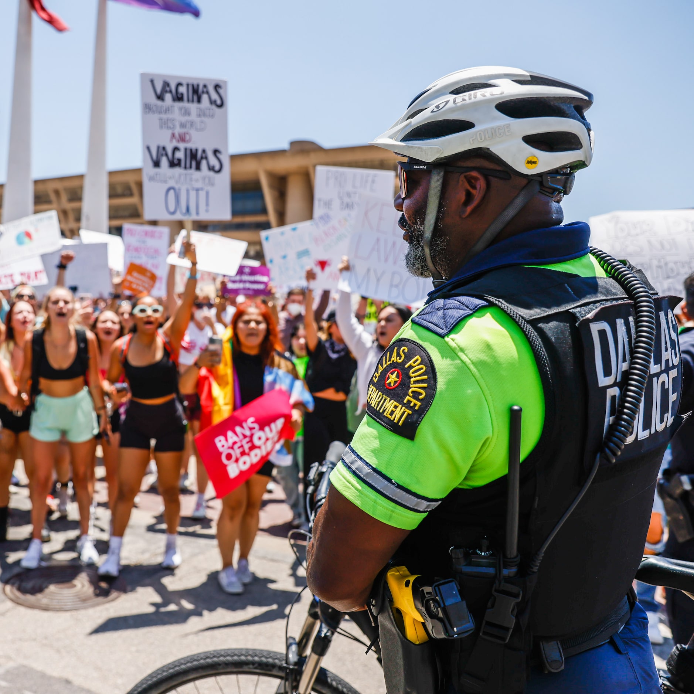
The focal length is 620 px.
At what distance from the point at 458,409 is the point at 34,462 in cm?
481

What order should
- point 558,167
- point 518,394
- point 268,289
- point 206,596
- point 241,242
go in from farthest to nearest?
point 268,289 > point 241,242 > point 206,596 > point 558,167 > point 518,394

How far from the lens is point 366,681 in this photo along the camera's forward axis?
3.40 m

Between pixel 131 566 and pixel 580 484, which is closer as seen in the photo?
pixel 580 484

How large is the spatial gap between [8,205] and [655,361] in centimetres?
2327

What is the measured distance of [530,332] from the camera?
114cm

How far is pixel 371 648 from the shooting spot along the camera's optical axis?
153 centimetres

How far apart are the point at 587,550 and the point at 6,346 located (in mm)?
5985

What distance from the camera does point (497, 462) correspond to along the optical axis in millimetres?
1141

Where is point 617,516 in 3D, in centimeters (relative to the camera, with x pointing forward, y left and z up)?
(125, -55, -34)

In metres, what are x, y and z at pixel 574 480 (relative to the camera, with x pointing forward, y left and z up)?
(1.16, -0.43, -0.25)

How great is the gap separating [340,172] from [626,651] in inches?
289

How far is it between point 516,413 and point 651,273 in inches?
175

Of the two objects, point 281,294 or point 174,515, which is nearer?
point 174,515

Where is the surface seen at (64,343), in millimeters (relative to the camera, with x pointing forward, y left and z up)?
(5086, 2329, 32)

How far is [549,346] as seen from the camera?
115cm

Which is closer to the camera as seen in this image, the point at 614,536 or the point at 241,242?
the point at 614,536

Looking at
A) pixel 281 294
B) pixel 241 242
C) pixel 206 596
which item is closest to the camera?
pixel 206 596

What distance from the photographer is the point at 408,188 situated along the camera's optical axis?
1.49 meters

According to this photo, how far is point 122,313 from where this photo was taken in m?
7.66

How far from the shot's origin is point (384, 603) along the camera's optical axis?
1.27m

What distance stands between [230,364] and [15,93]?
852 inches

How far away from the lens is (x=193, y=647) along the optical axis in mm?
3689
